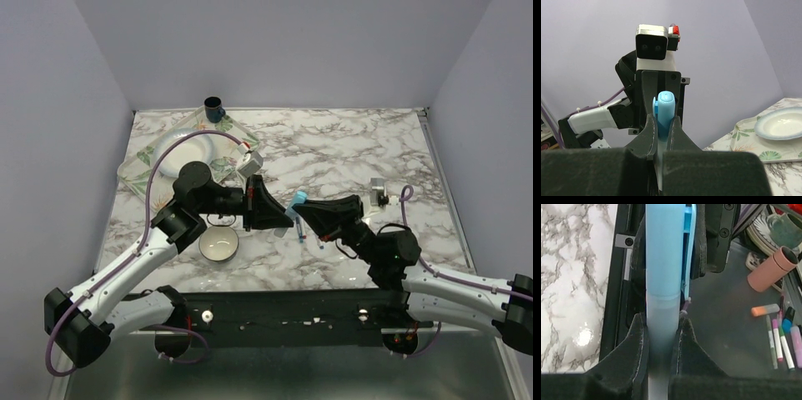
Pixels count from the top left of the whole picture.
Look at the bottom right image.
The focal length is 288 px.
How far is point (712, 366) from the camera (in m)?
0.082
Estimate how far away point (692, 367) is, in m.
0.081
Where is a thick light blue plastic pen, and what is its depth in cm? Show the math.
Pixel: (663, 308)
Opposite edges: (646, 304), (679, 304)
Size in pixels = 679 - 646 = 33 px
Real size ~ 1.4 cm
Distance = focal length * real size / size in pixels = 288 * 1.4 / 33 = 12.2 cm
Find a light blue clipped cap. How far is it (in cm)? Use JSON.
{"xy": [666, 239], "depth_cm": 10.3}
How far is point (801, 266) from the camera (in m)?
2.834
